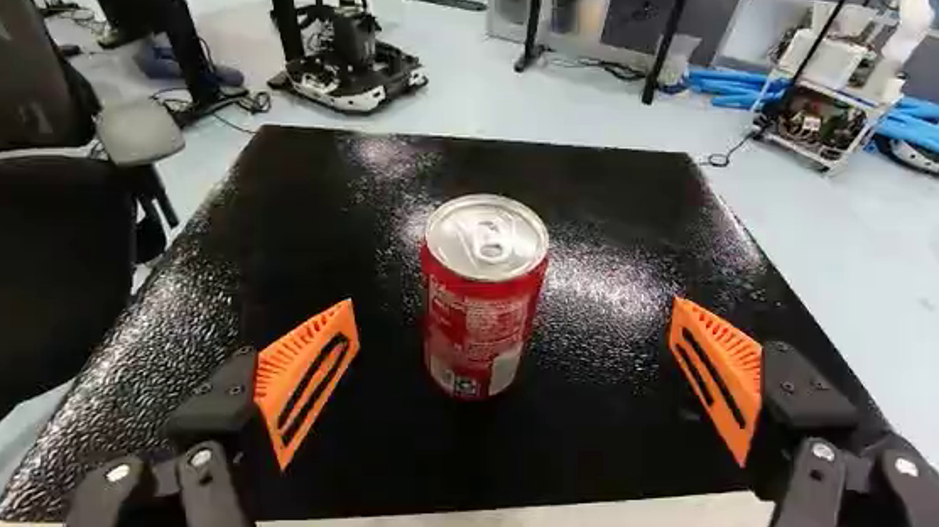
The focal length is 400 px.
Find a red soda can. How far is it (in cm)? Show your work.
Position in the image: (483, 308)
Edges: (426, 297), (539, 297)
Apparent span = 539 − 426 = 113 px
Real span ≈ 5.0 cm
Distance from the camera = focal length × real span / apparent span = 400 × 5.0 / 113 = 17.7 cm
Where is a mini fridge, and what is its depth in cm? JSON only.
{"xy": [598, 208], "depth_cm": 37.0}
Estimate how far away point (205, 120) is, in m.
1.800
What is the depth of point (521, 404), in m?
0.225
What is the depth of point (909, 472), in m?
0.097
